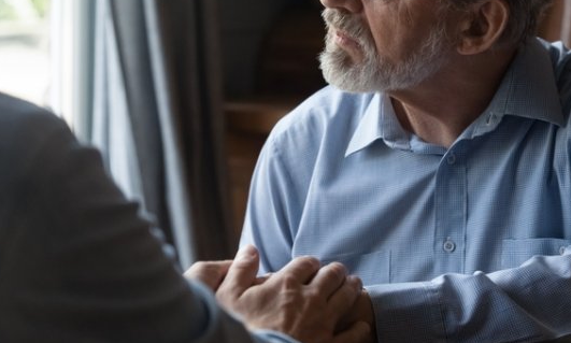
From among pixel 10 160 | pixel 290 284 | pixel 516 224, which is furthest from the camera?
pixel 516 224

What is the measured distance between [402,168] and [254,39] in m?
1.89

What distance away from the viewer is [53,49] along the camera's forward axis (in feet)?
10.5

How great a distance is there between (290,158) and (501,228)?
33cm

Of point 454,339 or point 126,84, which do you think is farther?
point 126,84

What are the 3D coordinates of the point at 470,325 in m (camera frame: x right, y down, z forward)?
(0.21, 0.17, 1.49)

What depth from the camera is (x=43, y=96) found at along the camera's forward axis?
3186 mm

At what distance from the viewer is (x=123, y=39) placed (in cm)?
310

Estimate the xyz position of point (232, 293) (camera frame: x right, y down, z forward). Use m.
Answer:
(-0.06, 0.13, 1.48)

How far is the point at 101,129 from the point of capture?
3183mm

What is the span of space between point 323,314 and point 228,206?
1.82 metres

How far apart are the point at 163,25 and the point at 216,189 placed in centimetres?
45

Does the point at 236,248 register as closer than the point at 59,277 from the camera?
No

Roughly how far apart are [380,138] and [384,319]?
46 cm

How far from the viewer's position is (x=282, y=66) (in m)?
3.63

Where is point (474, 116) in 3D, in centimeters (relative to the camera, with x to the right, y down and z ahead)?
(27, -8, 189)

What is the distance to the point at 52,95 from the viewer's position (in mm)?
3225

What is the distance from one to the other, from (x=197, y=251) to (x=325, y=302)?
67.9 inches

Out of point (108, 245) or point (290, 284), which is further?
point (290, 284)

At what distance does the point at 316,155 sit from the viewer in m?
1.95

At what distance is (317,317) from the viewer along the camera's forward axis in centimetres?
144

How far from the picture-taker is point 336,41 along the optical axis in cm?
191

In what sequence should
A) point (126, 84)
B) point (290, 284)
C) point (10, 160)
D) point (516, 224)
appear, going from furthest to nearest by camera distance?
point (126, 84)
point (516, 224)
point (290, 284)
point (10, 160)
